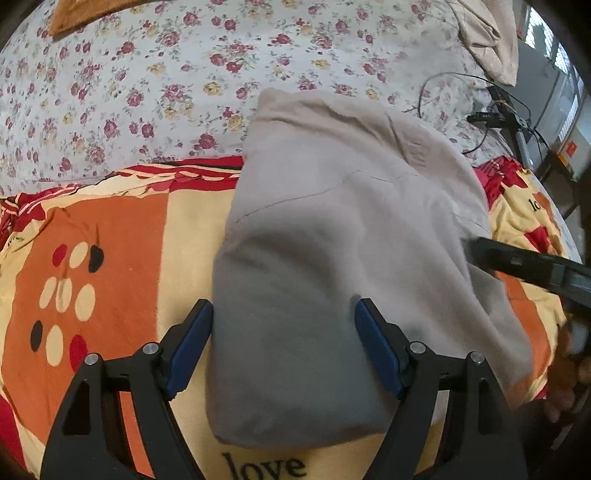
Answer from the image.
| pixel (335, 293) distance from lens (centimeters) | 11.2 |
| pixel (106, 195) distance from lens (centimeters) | 24.8 |
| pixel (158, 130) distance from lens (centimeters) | 26.4 |
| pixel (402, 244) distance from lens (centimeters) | 12.6 |
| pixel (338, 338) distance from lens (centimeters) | 10.0 |
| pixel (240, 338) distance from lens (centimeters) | 10.4 |
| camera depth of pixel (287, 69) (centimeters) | 27.7 |
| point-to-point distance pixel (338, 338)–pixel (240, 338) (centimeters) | 4.8 |
